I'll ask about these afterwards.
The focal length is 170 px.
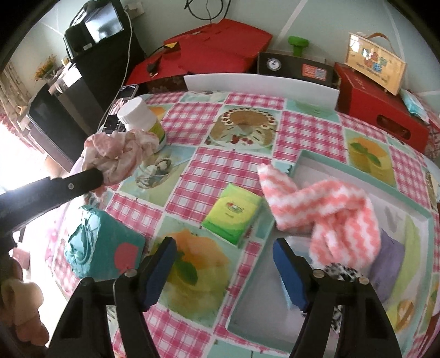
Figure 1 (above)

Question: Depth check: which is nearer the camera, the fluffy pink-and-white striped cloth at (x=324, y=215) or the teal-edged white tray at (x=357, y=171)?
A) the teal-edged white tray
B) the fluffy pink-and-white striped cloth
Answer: B

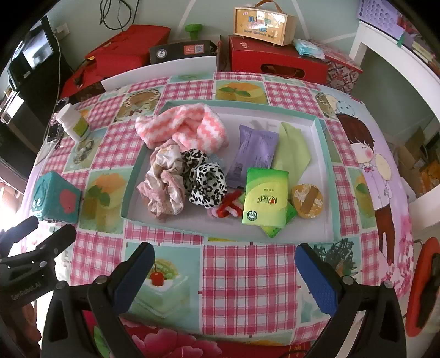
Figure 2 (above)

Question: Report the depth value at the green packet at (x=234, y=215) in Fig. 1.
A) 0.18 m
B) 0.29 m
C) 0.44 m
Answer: A

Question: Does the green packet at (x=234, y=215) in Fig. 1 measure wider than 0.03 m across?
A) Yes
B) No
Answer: A

